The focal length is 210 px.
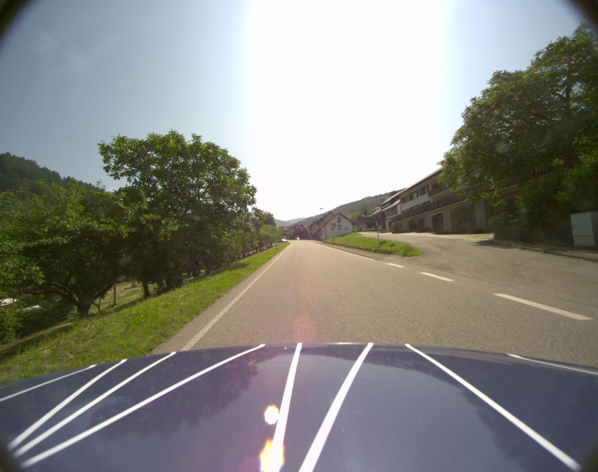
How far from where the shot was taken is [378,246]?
59.4 ft

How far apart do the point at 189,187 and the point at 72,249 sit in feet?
23.1

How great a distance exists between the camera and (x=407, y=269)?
9587 millimetres

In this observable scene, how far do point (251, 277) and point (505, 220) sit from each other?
16184 millimetres

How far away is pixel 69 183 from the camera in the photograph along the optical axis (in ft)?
21.7

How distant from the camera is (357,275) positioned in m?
8.74

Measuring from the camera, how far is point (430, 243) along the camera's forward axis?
56.3ft

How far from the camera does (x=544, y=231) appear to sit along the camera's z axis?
36.0 feet

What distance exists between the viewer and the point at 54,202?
6153 millimetres

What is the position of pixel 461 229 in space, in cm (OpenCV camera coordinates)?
(2075, -117, 2701)

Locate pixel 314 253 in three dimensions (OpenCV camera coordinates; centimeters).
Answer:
(143, 153, 2096)

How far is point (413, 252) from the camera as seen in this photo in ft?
43.5

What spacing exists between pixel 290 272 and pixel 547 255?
1093 centimetres

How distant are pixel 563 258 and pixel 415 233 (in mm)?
26610

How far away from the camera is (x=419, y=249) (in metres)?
14.7

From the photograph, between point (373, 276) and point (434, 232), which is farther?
point (434, 232)

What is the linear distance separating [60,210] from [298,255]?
1471 centimetres

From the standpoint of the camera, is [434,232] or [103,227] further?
[434,232]

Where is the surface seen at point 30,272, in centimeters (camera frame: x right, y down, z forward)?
(-546, 69, 425)

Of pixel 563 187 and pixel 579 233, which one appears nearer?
pixel 579 233

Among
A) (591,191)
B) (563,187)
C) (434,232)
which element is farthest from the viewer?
(434,232)

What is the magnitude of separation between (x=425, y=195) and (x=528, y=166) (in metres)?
25.6

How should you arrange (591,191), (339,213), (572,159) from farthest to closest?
(339,213) > (572,159) > (591,191)
